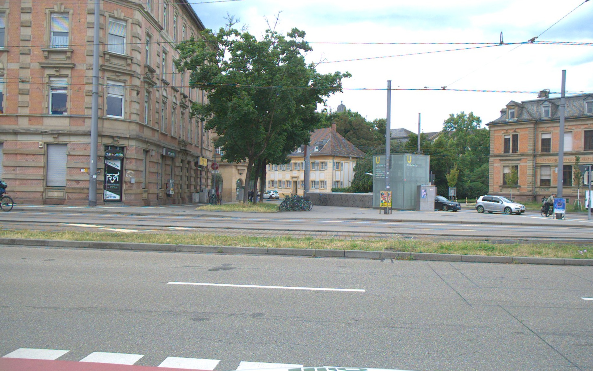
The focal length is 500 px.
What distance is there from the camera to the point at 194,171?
45727mm

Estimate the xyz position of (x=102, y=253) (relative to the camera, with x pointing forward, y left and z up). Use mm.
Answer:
(10487, 4190, -1415)

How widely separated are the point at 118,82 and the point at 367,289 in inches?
1027

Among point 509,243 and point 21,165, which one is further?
point 21,165

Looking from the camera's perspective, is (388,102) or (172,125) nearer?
(388,102)

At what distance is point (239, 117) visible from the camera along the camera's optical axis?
28433mm

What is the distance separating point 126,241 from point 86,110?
19.6 m

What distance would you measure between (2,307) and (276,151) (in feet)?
105

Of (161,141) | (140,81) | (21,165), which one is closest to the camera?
(21,165)

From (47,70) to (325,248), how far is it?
24505 millimetres

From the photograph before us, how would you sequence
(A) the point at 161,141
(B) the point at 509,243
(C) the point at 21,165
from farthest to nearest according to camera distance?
1. (A) the point at 161,141
2. (C) the point at 21,165
3. (B) the point at 509,243

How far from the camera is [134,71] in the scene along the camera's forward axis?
98.4 feet

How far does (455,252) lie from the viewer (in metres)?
10.4

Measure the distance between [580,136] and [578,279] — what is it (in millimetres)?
63275

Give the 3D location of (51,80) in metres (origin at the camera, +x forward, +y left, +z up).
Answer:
(28.43, 14.27, 5.54)

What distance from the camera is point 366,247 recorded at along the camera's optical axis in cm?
1077

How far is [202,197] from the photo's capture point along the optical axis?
47.4m

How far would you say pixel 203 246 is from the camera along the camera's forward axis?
34.8 feet

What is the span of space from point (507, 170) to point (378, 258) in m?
65.4

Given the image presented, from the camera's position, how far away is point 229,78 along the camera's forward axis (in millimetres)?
28606

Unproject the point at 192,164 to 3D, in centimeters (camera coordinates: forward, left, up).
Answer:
(4514, 982, 151)

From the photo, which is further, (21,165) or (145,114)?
(145,114)

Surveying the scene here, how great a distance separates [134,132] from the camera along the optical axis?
2998 centimetres
